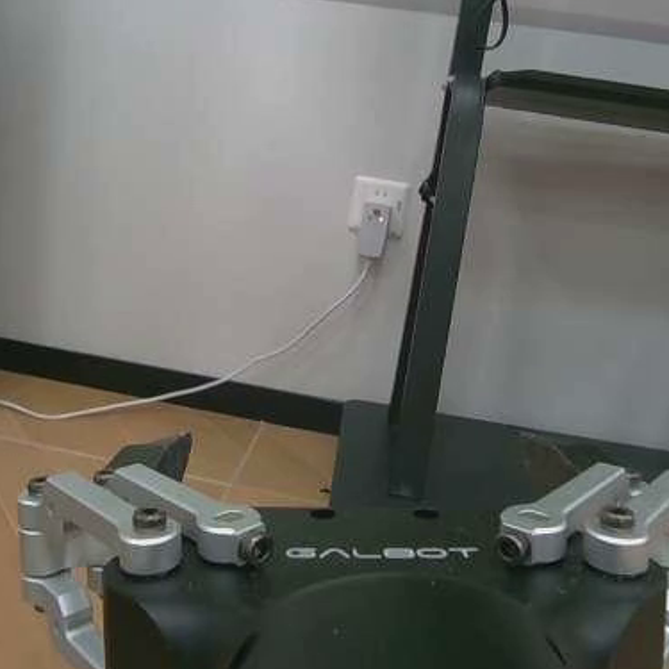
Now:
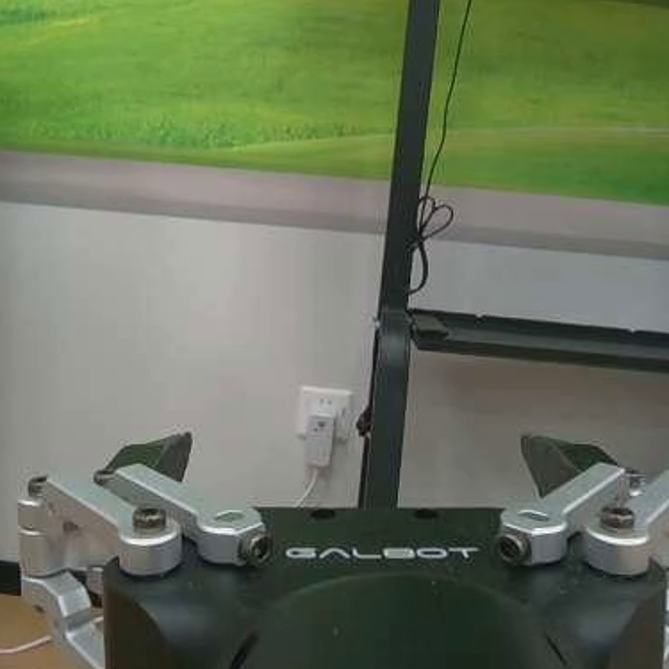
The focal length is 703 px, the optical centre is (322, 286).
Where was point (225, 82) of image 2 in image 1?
out of view
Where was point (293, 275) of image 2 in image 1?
[357, 57]
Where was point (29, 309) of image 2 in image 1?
[80, 84]
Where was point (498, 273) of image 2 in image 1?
[576, 63]
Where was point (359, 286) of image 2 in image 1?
[426, 71]
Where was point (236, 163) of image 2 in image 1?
out of view
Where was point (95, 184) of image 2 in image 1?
out of view
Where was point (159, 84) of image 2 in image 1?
out of view
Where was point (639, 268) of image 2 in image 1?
out of view
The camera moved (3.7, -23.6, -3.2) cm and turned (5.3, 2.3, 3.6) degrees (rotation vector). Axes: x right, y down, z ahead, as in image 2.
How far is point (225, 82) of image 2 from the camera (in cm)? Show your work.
In image 1: out of view, so can't triangulate
Estimated depth: about 111.9 cm
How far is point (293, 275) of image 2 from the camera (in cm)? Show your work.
In image 1: (357, 57)
Lens distortion: small
Corrected for the turn = (357, 57) rotated by (-5.3, -2.3, -3.6) degrees = (316, 126)
Disparity in y = 126 - 275 = -149 px
Pixels from centre = 126 - 286 = -160 px
Depth = (focal length * move down - pixels from centre * move ahead) / disparity = (703 * (-23.6) - (-160) * (-3.2)) / (-149) = (-16590.8 - 512) / (-149) = -17102.8 / (-149) = 114.8 cm
